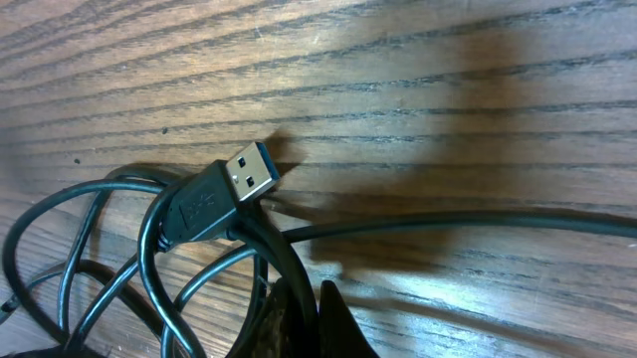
Determine the physical width of the silver-ended USB plug. [cm]
1.2

Compute the depth of the silver-ended USB plug in camera coordinates. [cm]
8.5

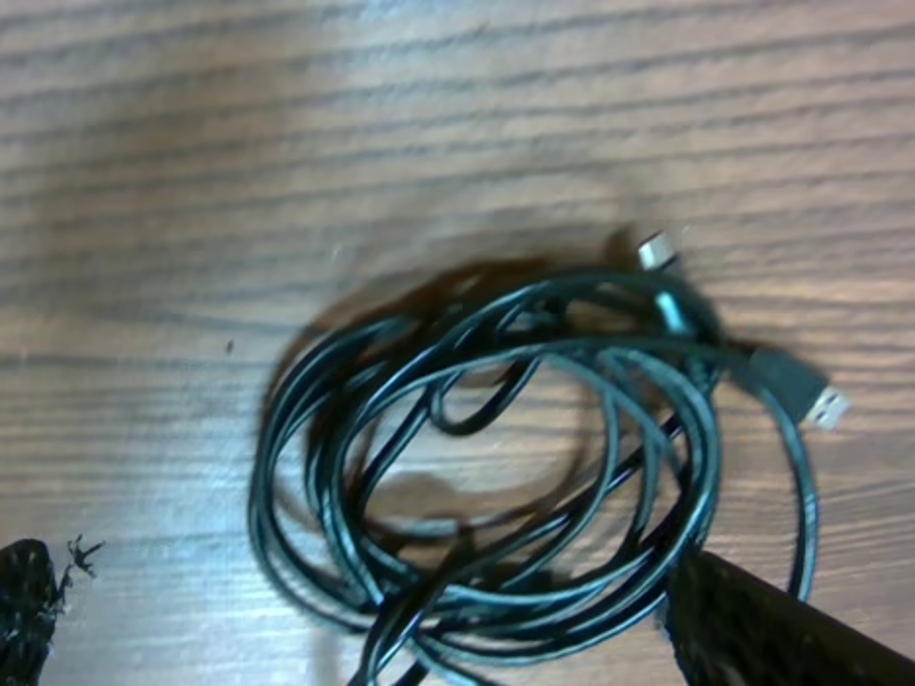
Determine the physical width of the plug located at (814, 402). [cm]
1.4

Compute the depth of the plug located at (814, 402) in camera coordinates. [cm]
18.6

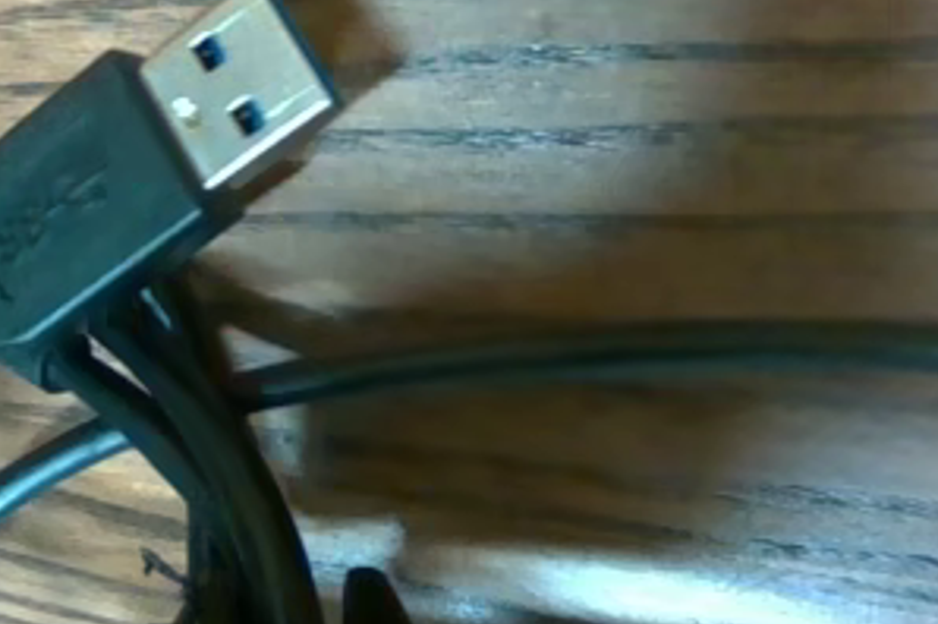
Compute the depth of the silver-ended USB plug in camera coordinates. [cm]
7.8

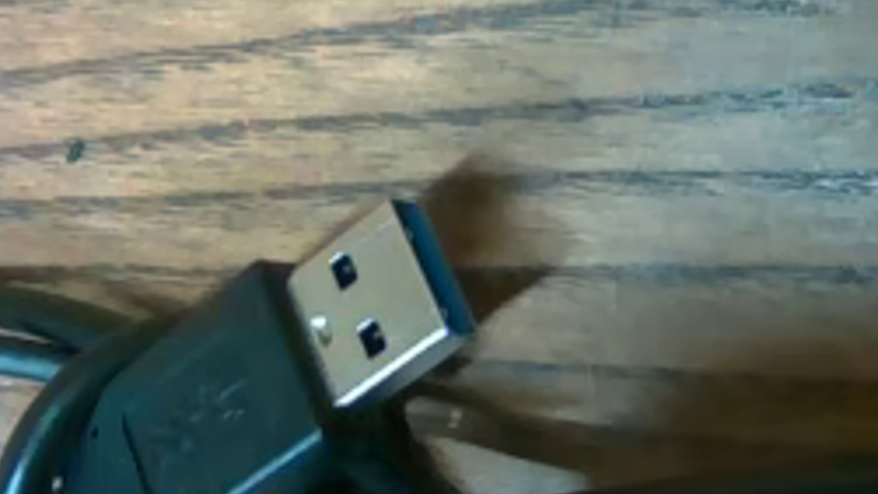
Compute the depth of the silver-ended USB plug in camera coordinates. [cm]
8.6

